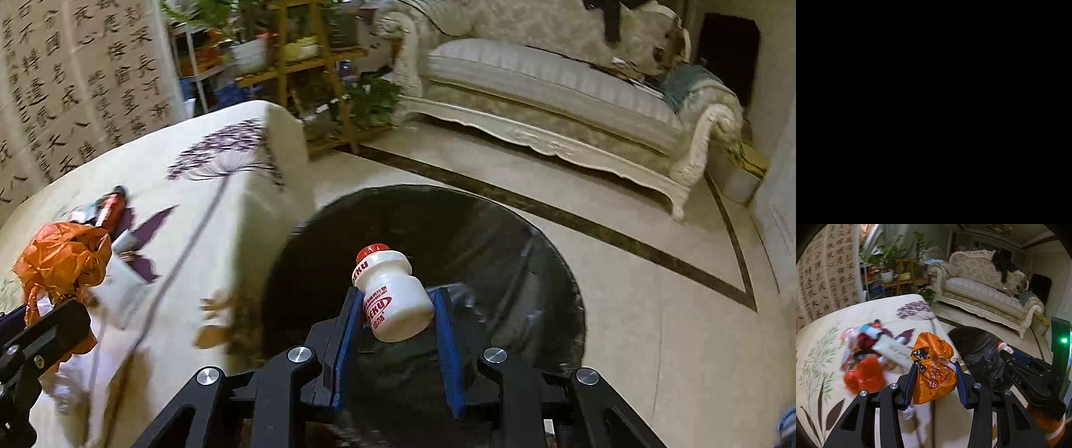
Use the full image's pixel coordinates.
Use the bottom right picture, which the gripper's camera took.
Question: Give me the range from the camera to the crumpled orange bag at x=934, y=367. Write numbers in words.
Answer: ten centimetres

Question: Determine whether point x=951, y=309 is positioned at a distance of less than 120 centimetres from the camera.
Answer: no

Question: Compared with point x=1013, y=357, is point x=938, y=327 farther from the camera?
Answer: yes

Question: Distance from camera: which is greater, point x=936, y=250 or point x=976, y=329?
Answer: point x=936, y=250

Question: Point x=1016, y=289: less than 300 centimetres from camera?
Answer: yes

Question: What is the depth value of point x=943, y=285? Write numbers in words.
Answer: one hundred forty-one centimetres

